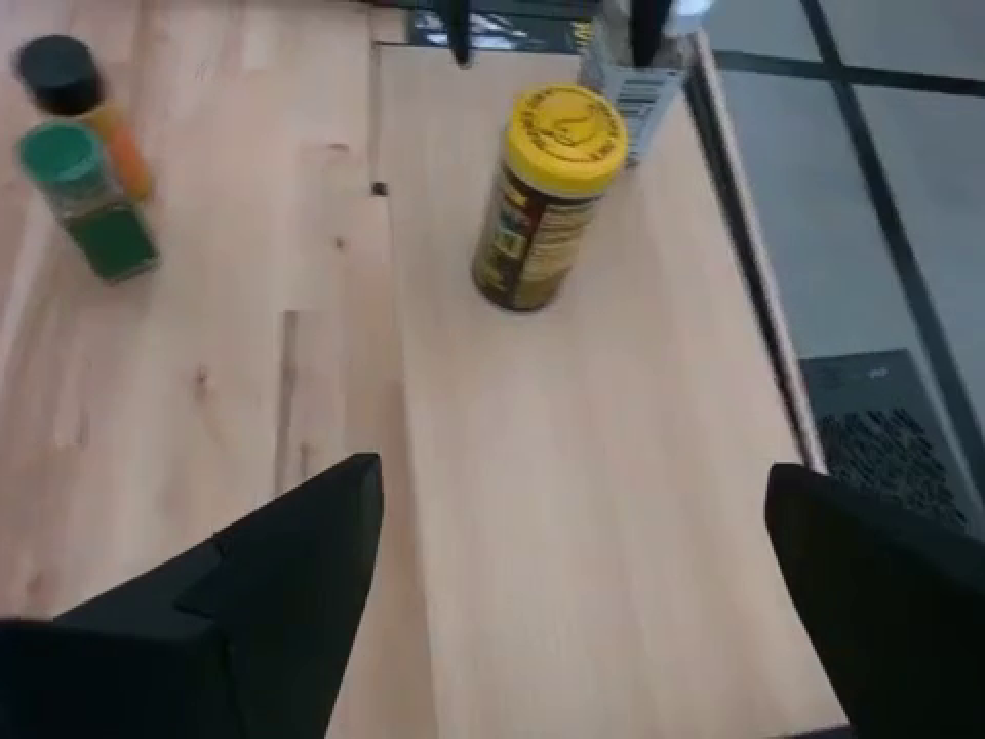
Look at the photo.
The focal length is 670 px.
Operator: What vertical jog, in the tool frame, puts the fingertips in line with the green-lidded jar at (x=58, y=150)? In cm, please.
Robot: 4.3 cm up
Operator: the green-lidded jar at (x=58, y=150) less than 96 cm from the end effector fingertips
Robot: yes
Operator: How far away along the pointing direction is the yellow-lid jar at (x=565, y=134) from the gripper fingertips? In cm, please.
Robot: 17.4 cm
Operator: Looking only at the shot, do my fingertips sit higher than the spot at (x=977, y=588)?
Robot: yes
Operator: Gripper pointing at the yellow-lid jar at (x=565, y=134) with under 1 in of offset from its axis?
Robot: no
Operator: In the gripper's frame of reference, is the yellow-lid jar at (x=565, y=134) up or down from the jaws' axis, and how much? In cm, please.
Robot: 5.2 cm up
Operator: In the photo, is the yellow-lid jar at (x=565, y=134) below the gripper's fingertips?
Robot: no
